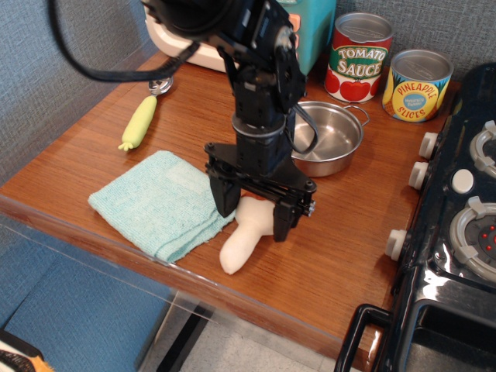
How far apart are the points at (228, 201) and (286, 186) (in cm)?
7.4
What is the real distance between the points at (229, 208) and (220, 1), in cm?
23.1
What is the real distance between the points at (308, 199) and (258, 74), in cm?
10.4
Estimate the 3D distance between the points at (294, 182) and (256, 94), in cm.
7.8
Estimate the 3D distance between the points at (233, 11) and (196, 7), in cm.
2.0
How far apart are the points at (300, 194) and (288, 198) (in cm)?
1.0
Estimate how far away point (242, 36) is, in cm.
26.2
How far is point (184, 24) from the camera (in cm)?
22.7
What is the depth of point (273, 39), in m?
0.280
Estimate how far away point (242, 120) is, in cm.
34.1
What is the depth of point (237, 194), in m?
0.427
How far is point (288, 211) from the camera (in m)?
0.367
